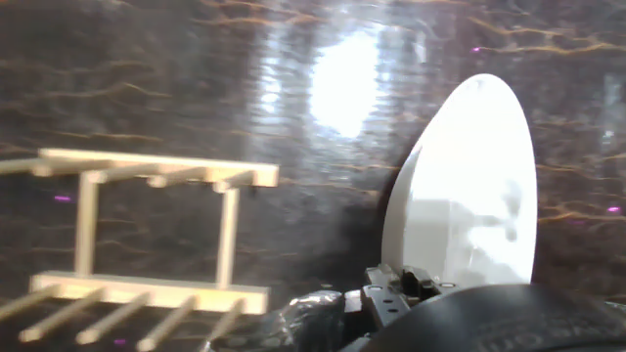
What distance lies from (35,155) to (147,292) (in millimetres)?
168

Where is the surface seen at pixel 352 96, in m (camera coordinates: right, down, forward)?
(0.030, -0.074, 0.397)

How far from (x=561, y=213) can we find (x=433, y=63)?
175 mm

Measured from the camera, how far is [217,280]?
413 millimetres

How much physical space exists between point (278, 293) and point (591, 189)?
0.966 ft

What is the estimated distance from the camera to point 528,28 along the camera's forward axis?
383 millimetres

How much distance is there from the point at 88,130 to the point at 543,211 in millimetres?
419

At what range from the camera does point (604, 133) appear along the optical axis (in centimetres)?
38.6

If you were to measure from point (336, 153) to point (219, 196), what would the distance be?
11.5cm

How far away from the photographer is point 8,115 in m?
0.42

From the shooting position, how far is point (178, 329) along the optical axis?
0.42 metres

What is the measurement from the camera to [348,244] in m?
0.41

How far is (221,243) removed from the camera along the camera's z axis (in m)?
0.41

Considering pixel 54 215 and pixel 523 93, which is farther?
pixel 54 215

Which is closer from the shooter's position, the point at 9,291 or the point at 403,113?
the point at 403,113

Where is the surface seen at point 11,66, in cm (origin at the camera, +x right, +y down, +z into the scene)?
(-28.8, -10.6, 41.4)

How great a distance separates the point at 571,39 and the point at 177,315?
1.316 feet

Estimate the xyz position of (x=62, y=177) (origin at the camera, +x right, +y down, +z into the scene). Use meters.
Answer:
(-0.241, -0.001, 0.416)

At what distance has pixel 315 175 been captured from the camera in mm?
403

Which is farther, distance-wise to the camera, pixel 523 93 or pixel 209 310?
pixel 209 310

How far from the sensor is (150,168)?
375mm
